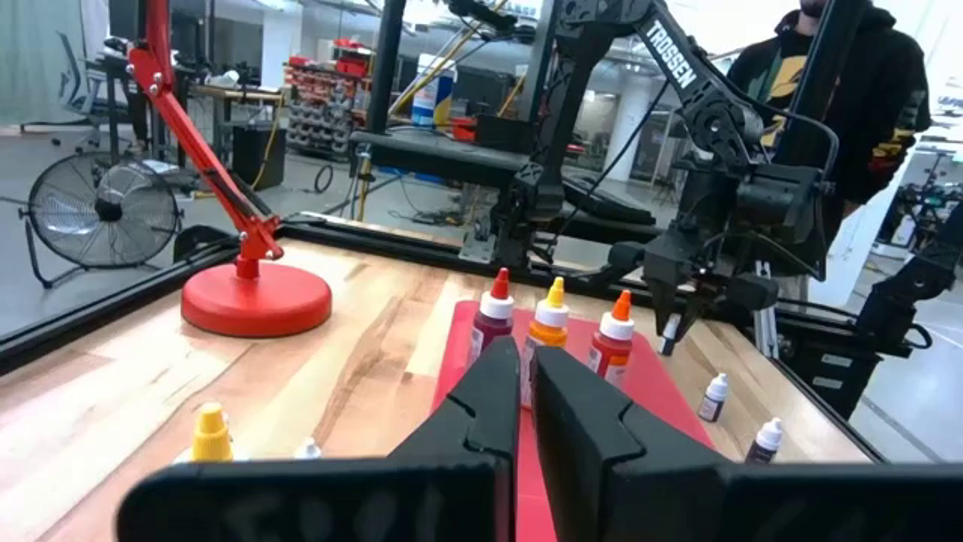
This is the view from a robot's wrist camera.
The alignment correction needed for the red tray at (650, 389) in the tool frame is 15.0 cm right and 21.0 cm down.
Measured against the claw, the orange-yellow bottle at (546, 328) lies right.
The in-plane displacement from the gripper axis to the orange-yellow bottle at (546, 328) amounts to 4.1 cm right and 13.0 cm down.
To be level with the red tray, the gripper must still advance 31.2 cm.
